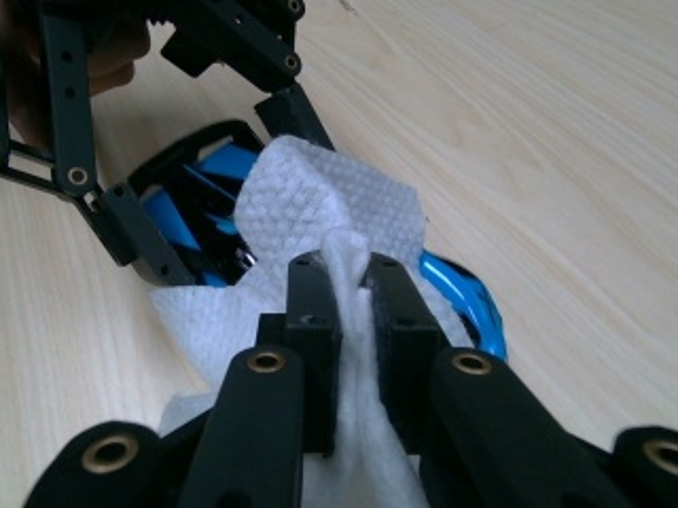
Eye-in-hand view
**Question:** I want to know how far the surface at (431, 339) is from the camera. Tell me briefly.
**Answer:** Roughly 7.6 cm.

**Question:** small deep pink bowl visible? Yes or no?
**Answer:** No

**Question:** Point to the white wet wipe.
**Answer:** (325, 200)

